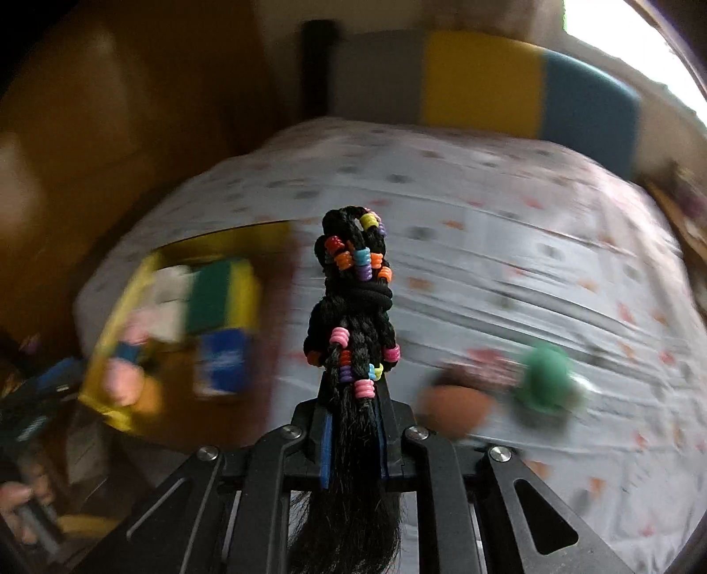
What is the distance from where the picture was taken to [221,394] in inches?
8.68

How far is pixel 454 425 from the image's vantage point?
0.582 feet

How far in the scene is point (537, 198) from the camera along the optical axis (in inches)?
15.20

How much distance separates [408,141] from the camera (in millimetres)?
524

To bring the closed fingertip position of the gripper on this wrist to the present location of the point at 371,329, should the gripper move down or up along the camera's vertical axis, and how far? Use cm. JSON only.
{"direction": "up", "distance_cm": 2.8}

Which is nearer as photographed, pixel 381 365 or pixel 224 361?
pixel 381 365

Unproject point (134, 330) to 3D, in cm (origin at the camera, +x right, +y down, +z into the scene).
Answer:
(-28.2, 2.9, 26.9)

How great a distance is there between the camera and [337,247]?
11.4 cm

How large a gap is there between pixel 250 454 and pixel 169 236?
1.884 feet

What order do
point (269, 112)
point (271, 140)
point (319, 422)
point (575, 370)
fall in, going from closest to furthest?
point (319, 422) → point (575, 370) → point (271, 140) → point (269, 112)

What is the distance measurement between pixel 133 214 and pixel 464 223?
39.74 inches

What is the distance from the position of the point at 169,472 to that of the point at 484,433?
318 mm

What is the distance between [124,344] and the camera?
259mm

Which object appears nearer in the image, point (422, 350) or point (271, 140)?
point (422, 350)

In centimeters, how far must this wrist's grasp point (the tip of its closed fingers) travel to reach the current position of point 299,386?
13.3

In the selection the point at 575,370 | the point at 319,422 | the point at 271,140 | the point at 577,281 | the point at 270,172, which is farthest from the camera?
the point at 271,140

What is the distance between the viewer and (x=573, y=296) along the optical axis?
0.876 ft

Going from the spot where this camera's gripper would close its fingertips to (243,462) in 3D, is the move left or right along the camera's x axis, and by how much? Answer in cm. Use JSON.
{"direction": "left", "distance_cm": 3.3}

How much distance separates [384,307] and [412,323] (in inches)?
6.69

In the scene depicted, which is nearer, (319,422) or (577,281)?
(319,422)

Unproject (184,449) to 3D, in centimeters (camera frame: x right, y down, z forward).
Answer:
(-17.3, 14.7, 21.6)

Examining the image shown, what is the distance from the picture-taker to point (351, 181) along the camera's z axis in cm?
46.3

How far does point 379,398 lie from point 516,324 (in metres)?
0.24

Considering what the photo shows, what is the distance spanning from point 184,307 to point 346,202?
0.29 metres

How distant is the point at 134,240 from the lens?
0.51m

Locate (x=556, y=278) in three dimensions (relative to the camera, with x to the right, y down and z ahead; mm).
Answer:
(276, -40, 286)

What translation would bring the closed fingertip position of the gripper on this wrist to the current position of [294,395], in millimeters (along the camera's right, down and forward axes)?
(-54, 45, 113)
